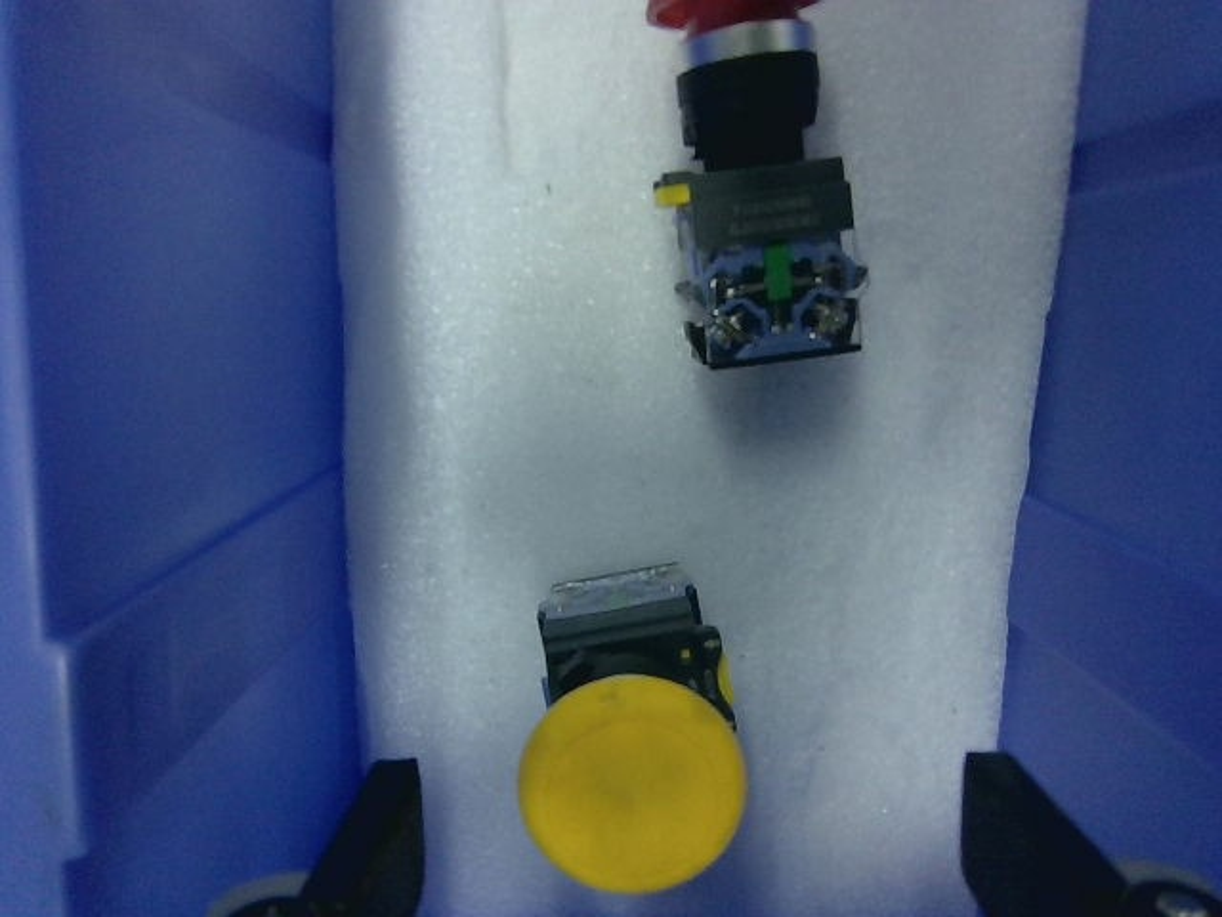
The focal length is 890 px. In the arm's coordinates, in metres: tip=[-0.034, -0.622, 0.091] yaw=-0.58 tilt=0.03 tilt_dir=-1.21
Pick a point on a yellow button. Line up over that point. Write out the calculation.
Yellow button: pixel (631, 795)
Going straight down, the gripper lands at: (684, 779)
Offset right in the picture ~ -0.010 m
Offset up in the picture ~ 0.004 m
Picture right, in the arm's axes = (cos(yaw), sin(yaw)) = (cos(-0.58), sin(-0.58)) = (0.836, -0.548)
Picture up, in the arm's axes = (-sin(yaw), cos(yaw)) = (0.548, 0.836)
Move = offset right * picture right + offset up * picture up = -0.010 * (0.836, -0.548) + 0.004 * (0.548, 0.836) = (-0.006, 0.009) m
New position = tip + move = (-0.034, -0.622) + (-0.006, 0.009) = (-0.040, -0.613) m
Distance to move = sqrt((-0.006)**2 + 0.009**2) = 0.011 m
Lined up to begin with (within 0.02 m)? 0.011 < 0.02, so yes
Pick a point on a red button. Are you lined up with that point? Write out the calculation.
Red button: pixel (764, 249)
Going straight down, the gripper lands at: (684, 779)
Offset right in the picture ~ 0.020 m
Offset up in the picture ~ 0.097 m
Picture right, in the arm's axes = (cos(yaw), sin(yaw)) = (cos(-0.58), sin(-0.58)) = (0.836, -0.548)
Picture up, in the arm's axes = (-sin(yaw), cos(yaw)) = (0.548, 0.836)
Move = offset right * picture right + offset up * picture up = 0.020 * (0.836, -0.548) + 0.097 * (0.548, 0.836) = (0.070, 0.070) m
New position = tip + move = (-0.034, -0.622) + (0.070, 0.070) = (0.036, -0.552) m
Distance to move = sqrt(0.070**2 + 0.070**2) = 0.099 m
Lined up (within 0.02 m)? 0.099 >= 0.02, so no
